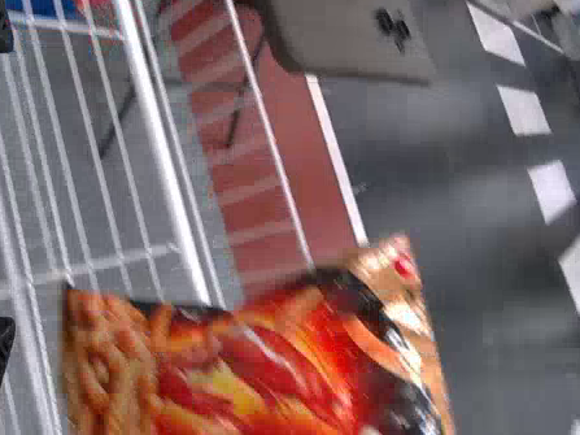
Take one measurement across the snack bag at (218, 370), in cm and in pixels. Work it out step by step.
Real span: about 19.3 cm
Opposite edges: (63, 373), (440, 366)
Span in pixels = sqrt((440 - 63)^2 + (373 - 366)^2) = 377 px
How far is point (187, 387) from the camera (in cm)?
23.9
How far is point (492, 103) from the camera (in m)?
4.672
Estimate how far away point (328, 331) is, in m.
0.242
